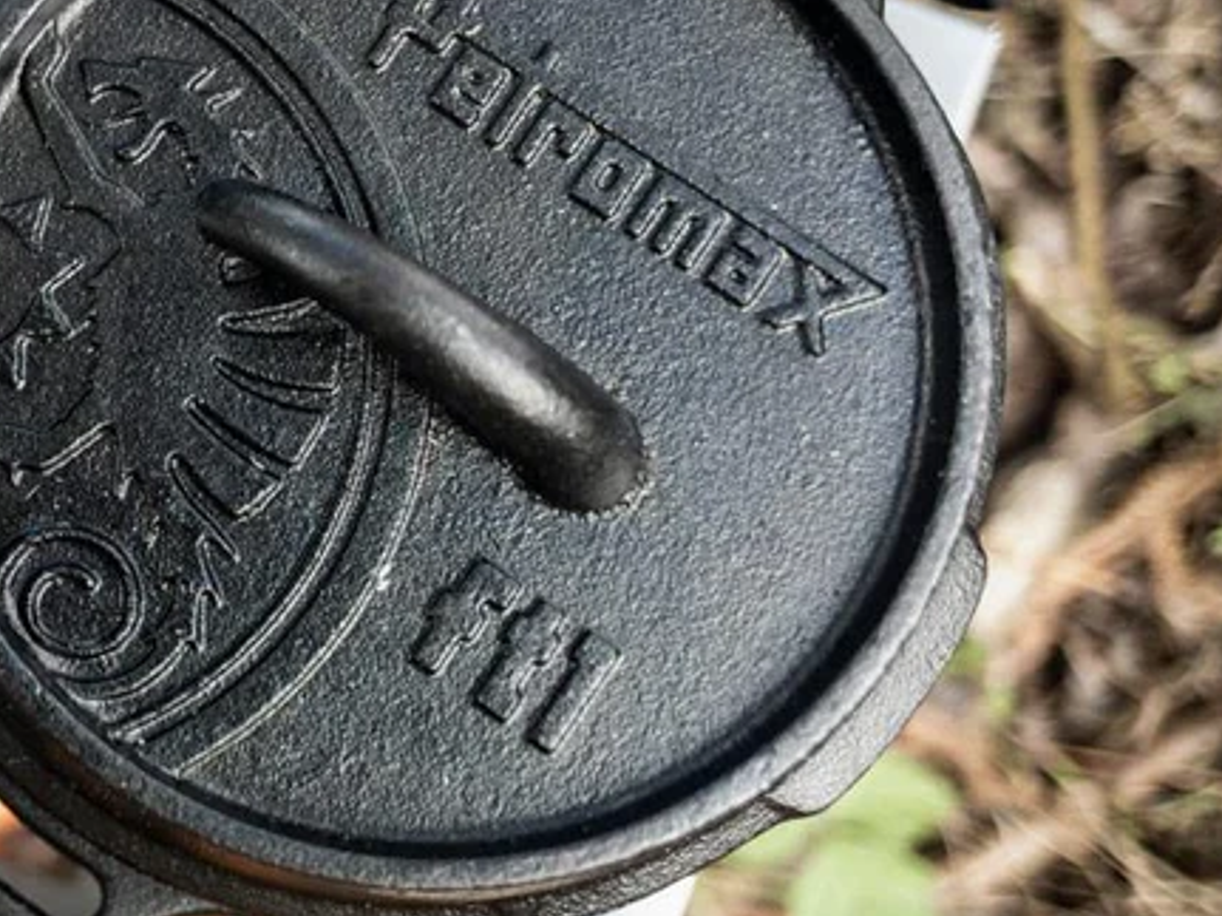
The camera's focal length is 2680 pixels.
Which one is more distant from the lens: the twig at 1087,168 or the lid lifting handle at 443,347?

twig

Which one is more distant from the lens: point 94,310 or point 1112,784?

point 1112,784

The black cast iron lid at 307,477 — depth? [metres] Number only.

0.380

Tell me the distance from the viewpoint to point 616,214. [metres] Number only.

0.385

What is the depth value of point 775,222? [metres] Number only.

0.387

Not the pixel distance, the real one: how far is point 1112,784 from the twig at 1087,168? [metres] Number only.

0.120

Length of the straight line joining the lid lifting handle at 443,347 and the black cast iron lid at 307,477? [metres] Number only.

0.037

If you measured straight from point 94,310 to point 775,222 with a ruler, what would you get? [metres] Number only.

0.099

